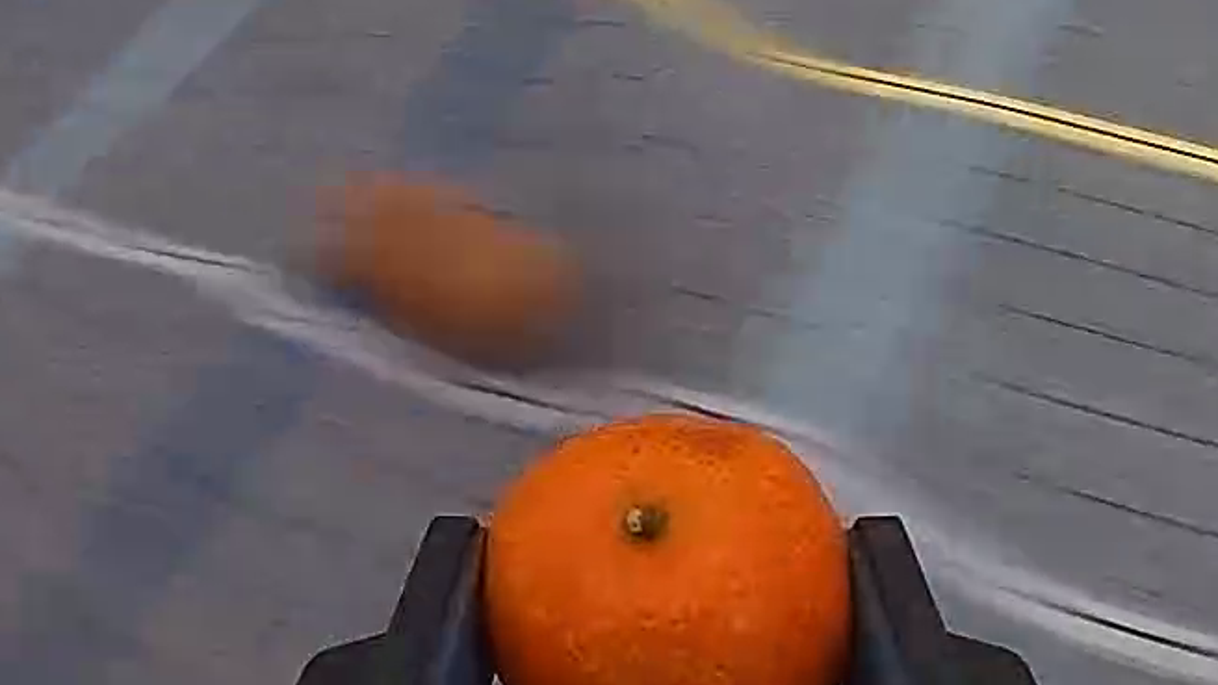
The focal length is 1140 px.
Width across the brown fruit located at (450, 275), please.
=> 26 millimetres
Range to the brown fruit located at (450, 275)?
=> 191 millimetres
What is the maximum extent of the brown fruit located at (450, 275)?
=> 49 millimetres
